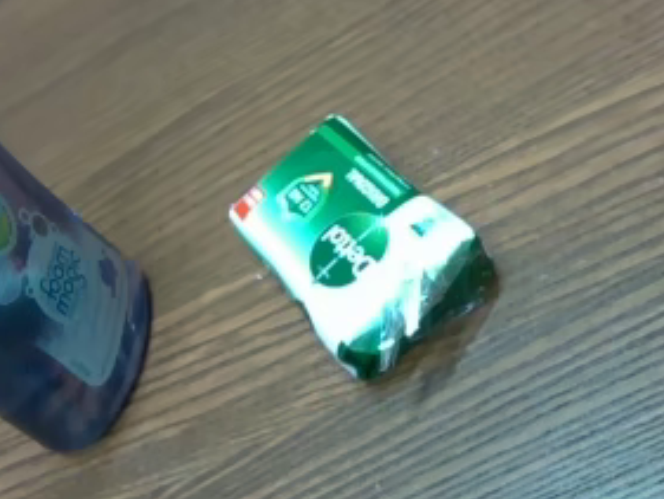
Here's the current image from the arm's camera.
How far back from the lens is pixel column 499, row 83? 29.8 centimetres
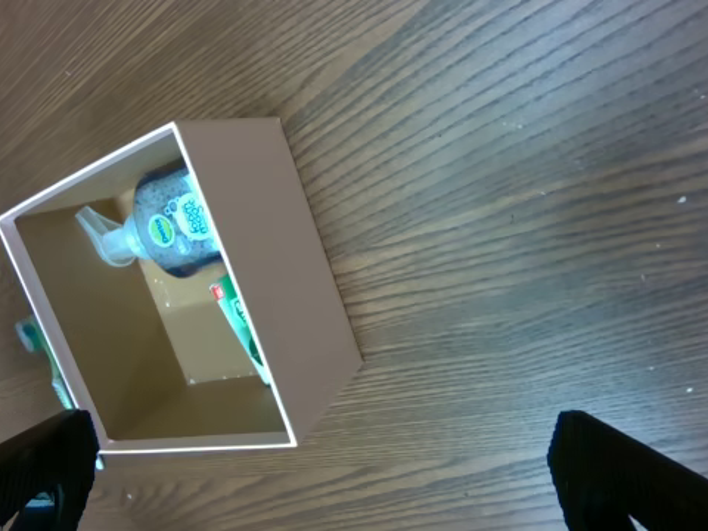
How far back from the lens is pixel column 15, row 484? 6.9 centimetres
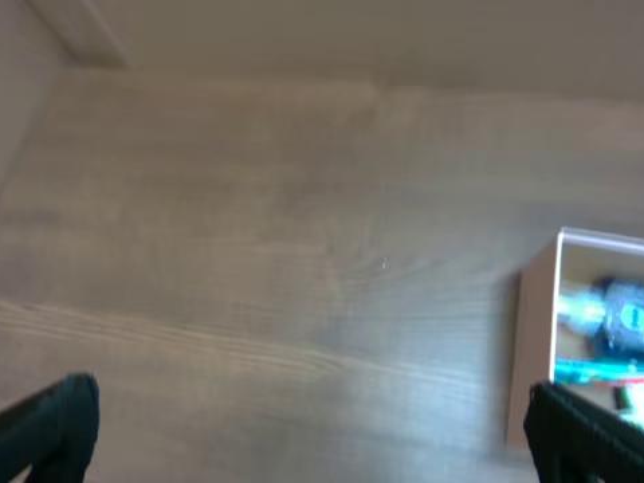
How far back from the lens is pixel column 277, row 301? 49.8 centimetres
